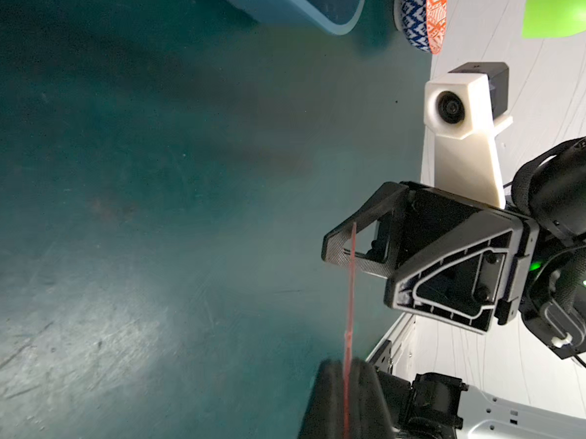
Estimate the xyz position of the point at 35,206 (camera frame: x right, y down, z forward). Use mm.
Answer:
(-103, -6, 156)

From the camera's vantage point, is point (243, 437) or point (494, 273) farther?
point (243, 437)

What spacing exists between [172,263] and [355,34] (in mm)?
289

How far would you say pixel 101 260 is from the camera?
0.18 m

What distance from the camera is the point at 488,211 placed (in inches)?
7.06

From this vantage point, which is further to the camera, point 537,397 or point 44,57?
point 537,397

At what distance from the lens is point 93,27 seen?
15.9 centimetres

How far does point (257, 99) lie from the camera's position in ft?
0.81

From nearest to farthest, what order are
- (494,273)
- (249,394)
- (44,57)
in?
(44,57) → (494,273) → (249,394)

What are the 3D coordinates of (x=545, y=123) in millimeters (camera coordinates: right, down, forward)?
(490, -173, 558)

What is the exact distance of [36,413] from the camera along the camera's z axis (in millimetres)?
170

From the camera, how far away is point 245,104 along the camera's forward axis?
0.776 ft

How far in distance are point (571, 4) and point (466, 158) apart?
1.235ft

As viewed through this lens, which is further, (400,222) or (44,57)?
(400,222)

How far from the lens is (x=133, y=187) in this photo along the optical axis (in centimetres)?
18.6

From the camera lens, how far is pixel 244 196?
0.25 meters

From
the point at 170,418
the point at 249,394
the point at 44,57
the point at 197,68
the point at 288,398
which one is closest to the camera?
the point at 44,57

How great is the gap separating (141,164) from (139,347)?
94mm

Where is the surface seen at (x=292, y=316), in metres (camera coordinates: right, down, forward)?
(0.003, 0.086, 0.327)

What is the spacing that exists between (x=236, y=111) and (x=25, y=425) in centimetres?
18.0

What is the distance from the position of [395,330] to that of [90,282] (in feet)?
1.83

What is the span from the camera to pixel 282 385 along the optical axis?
33.1 cm

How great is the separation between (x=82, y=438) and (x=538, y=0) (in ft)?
1.94
